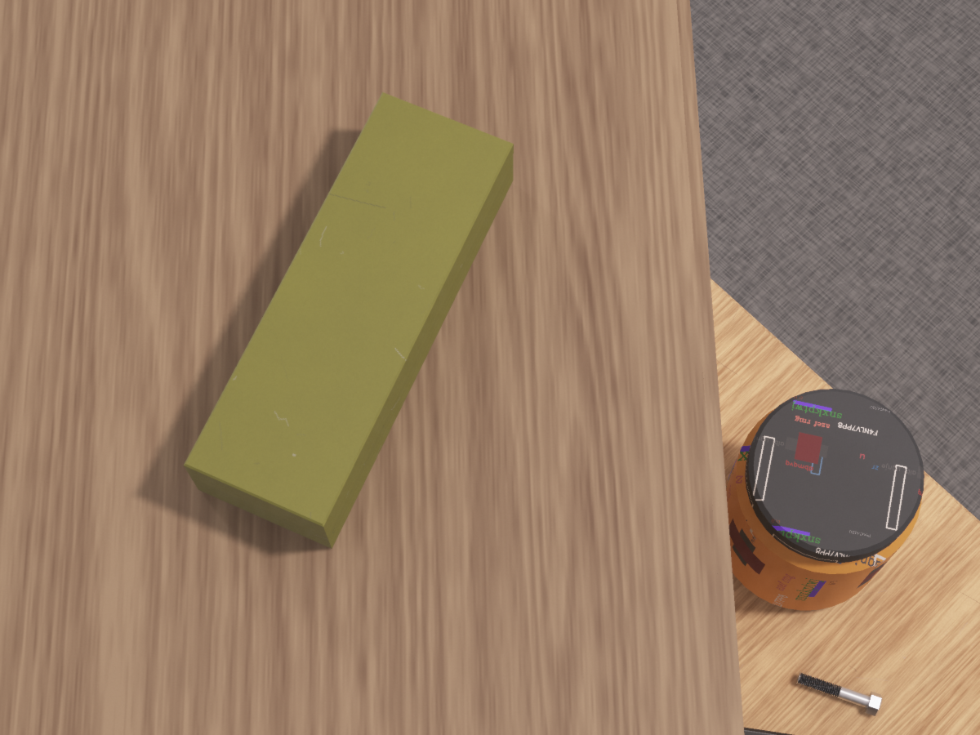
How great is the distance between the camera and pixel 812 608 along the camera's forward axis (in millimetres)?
806

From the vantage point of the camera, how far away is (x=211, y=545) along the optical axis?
1.474 ft

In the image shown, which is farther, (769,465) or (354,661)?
(769,465)

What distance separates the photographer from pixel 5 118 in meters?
0.495

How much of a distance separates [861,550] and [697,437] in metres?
0.291

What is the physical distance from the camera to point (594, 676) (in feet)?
1.432

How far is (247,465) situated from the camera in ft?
1.419

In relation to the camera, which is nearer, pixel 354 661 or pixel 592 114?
pixel 354 661

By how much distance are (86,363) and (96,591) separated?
0.213 ft

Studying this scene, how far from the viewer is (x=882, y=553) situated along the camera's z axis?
74.1 centimetres

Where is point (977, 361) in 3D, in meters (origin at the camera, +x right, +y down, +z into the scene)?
(0.459, -0.006, 1.589)

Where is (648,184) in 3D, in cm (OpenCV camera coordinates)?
(4.6, -5.3, 48.6)

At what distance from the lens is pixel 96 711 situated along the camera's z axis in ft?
1.425

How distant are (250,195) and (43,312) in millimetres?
67

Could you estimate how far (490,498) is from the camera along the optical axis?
453mm

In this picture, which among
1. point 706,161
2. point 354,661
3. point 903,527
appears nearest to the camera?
point 354,661

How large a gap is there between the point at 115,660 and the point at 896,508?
1.311 feet
